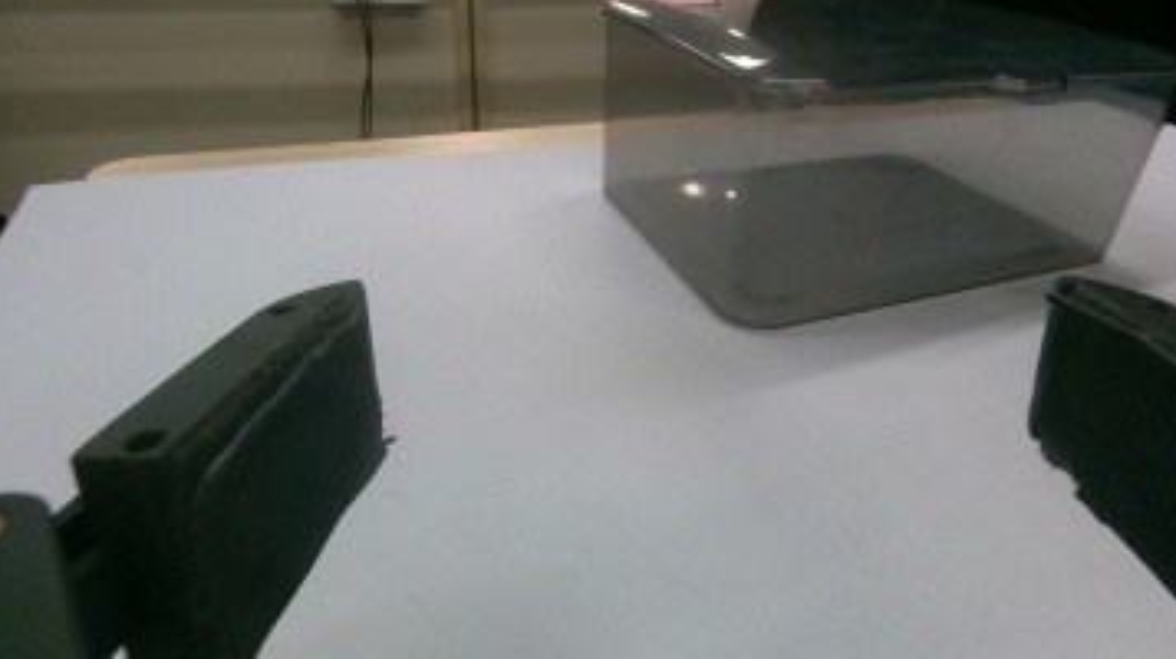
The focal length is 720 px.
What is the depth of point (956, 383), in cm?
26.4
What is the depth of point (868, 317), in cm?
29.9
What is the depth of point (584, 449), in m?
0.224
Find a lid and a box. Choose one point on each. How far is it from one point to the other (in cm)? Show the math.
Lid: pixel (808, 41), depth ≈ 28.6 cm
Box: pixel (877, 149), depth ≈ 26.1 cm
Difference across the image ≈ 5.1 cm
Depth difference = 28.6 − 26.1 = 2.5 cm
Straight-line distance = √(difference across the image² + depth difference²) = √(5.1² + 2.5²) = 5.7 cm
